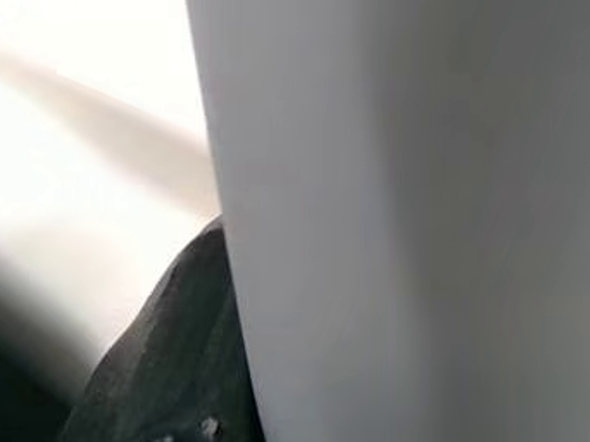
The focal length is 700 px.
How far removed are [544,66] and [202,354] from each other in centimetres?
3.7

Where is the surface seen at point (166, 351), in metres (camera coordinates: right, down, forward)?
(-0.011, 0.011, 0.063)

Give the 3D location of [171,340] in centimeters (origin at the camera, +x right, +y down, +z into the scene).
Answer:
(-1.1, 1.0, 6.4)

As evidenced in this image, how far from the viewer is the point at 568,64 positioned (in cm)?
4.5

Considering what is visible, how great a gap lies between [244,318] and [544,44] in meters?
0.035

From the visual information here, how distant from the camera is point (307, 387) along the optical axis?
60mm

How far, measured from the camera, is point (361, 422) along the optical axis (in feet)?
0.192

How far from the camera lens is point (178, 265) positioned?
0.069 m

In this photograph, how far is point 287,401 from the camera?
6.3 cm

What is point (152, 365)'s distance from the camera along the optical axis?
6.3cm

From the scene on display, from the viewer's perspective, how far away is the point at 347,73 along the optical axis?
50mm

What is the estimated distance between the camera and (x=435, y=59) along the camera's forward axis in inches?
1.84

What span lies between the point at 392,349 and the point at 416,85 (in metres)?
0.021

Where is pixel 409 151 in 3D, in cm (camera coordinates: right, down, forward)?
(0.9, -0.5, 5.1)

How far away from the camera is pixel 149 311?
0.067 meters
